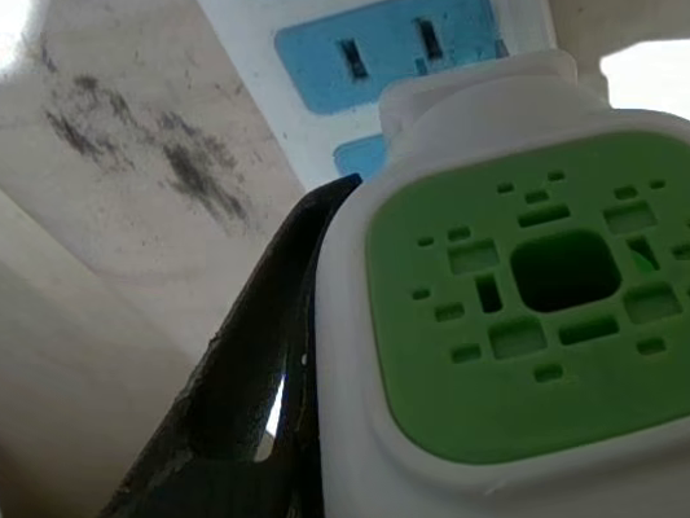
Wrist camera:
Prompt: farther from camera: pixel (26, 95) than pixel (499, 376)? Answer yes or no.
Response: yes

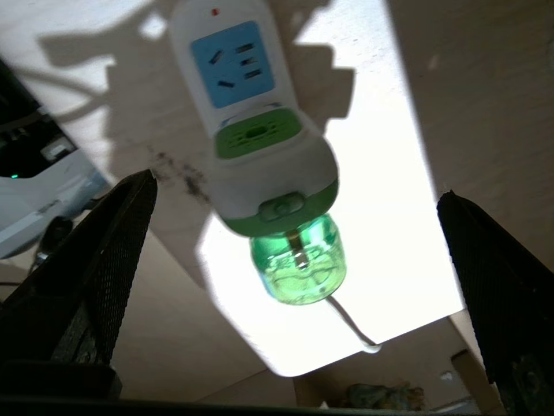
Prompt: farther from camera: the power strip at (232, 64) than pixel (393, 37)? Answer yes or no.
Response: no

